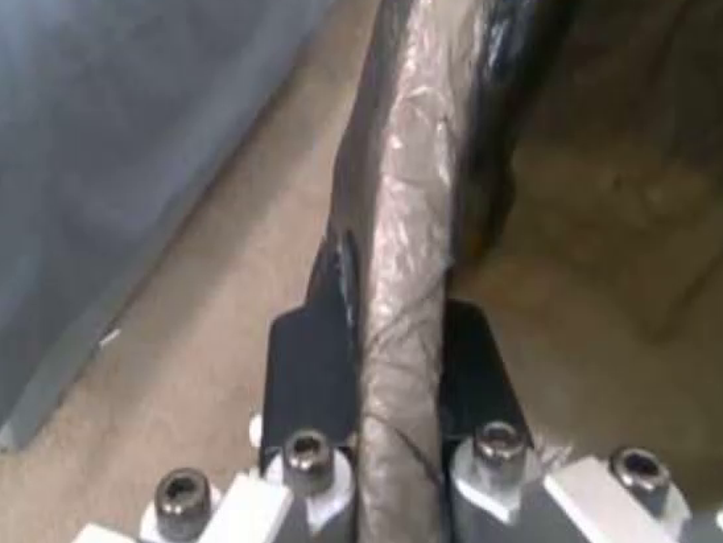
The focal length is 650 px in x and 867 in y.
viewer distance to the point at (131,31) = 480 millimeters
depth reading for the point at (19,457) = 565 millimeters
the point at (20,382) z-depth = 452 millimeters
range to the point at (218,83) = 610 millimeters
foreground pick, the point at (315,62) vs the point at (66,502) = The point at (66,502)
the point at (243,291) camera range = 697 millimeters
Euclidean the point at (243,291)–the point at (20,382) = 276 millimeters
